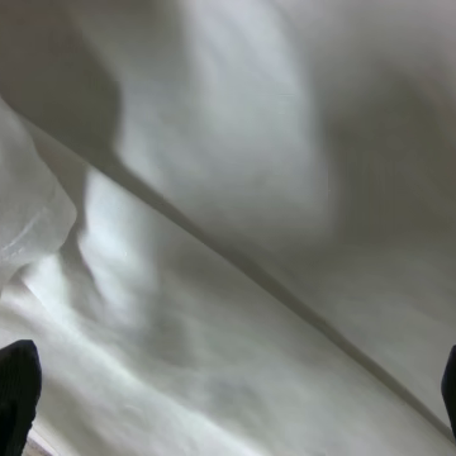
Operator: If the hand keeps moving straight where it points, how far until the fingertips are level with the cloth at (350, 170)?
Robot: 11 cm.
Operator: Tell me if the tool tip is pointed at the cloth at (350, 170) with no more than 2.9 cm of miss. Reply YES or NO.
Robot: NO.
